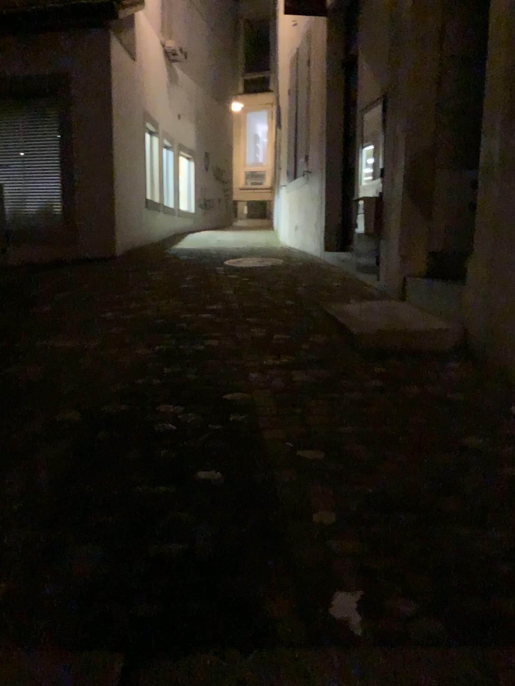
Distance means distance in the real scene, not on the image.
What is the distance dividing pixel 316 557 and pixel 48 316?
2.88m

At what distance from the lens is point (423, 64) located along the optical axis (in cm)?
424

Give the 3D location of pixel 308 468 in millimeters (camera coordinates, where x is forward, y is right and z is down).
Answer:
(2143, 195, 500)

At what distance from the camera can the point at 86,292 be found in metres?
4.68

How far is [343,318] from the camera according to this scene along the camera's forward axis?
12.6 feet

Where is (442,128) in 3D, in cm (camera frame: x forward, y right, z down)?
(427, 139, -154)

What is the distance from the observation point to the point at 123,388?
2740mm

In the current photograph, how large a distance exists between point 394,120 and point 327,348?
86.2 inches

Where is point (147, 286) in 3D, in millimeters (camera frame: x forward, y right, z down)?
(4930, -937, -420)

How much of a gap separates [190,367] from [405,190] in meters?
2.44

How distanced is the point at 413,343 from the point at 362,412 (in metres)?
0.85

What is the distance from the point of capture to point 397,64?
438cm

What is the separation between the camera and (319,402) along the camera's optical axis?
267 cm

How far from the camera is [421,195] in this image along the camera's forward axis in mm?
4395

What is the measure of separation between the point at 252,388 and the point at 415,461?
90cm

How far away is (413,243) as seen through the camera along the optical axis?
177 inches

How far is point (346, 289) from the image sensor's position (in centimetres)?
495

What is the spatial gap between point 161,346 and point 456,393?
1652 millimetres
